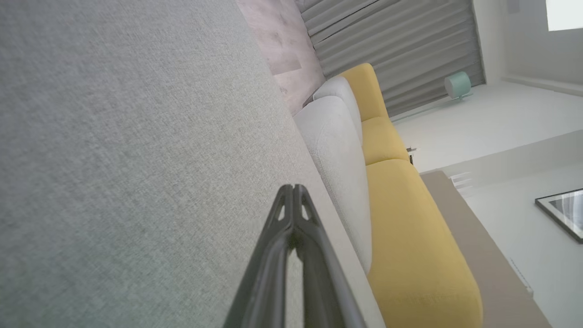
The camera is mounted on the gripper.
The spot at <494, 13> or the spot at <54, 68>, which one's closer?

the spot at <54, 68>

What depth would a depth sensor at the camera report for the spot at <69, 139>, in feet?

0.3 ft

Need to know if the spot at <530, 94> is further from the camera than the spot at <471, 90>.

no

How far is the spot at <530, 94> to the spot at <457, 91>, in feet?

2.2 ft

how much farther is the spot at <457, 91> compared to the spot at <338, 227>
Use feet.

7.2 ft

